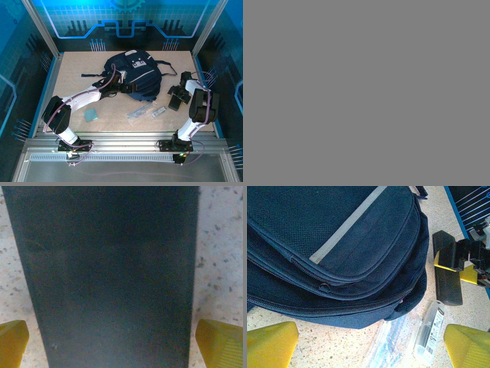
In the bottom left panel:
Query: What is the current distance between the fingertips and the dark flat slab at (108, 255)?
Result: 4.0cm
